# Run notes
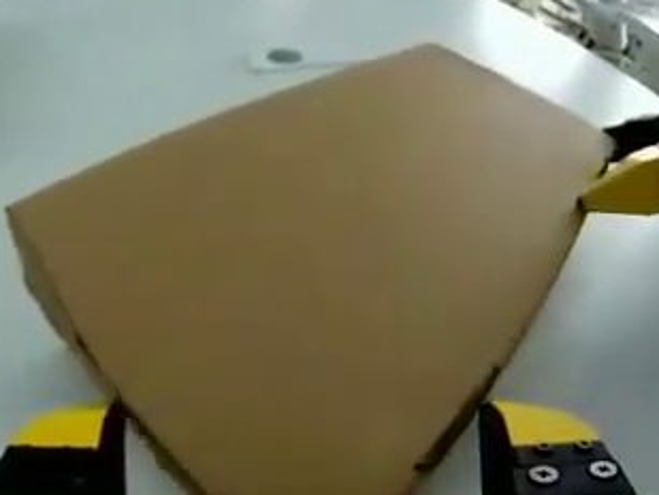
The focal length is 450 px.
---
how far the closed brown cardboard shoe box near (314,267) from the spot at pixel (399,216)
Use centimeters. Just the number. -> 4.0
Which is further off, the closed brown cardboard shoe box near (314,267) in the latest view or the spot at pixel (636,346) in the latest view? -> spot at pixel (636,346) in the latest view
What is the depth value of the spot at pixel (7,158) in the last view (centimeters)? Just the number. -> 28.5
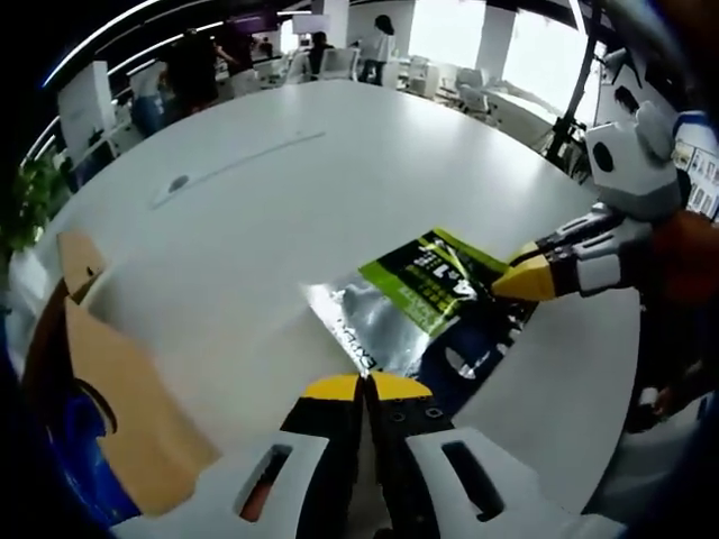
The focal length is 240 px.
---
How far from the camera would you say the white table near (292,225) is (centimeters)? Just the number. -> 20.4
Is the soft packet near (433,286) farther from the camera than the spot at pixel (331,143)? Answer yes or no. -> no
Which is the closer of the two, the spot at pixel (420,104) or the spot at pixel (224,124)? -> spot at pixel (224,124)
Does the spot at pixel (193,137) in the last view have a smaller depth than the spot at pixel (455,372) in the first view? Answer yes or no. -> no
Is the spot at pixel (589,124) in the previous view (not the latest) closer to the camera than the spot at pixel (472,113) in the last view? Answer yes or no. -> yes
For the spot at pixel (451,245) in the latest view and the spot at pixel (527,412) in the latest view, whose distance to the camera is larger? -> spot at pixel (451,245) in the latest view
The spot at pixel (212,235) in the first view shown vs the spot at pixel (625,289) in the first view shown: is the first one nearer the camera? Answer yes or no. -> yes
